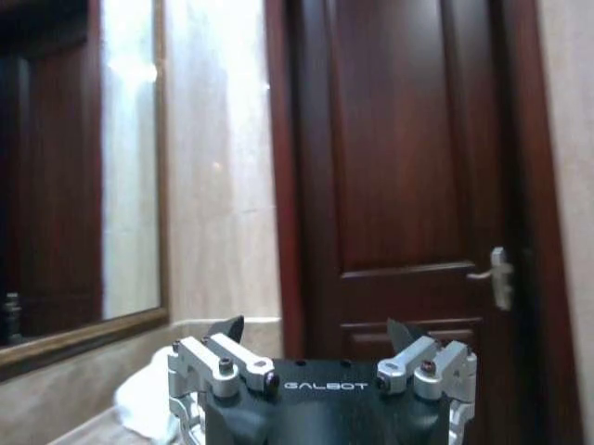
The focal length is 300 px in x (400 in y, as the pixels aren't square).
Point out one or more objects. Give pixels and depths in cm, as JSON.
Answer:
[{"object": "towel", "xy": [149, 399], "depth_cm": 69.2}]

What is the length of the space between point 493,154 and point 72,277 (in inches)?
65.89

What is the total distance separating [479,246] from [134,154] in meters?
1.289

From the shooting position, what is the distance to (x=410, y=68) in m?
1.030

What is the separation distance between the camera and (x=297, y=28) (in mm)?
1151

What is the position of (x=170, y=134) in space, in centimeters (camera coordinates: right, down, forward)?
(-49.9, -26.8, 116.8)

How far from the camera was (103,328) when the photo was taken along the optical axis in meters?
0.763

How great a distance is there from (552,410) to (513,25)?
32.34 inches

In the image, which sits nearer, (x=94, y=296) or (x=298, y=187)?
(x=298, y=187)

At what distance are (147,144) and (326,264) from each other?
794 mm

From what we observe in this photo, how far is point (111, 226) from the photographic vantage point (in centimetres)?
120.0

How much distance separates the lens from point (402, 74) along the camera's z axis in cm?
103.7

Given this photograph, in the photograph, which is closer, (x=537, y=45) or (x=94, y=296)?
(x=537, y=45)

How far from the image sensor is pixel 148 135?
3.924 ft

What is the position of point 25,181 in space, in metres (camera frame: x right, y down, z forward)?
(-1.280, -0.160, 1.408)

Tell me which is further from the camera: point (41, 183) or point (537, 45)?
point (41, 183)

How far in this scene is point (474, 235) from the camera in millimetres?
956

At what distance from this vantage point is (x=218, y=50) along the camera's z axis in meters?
1.136
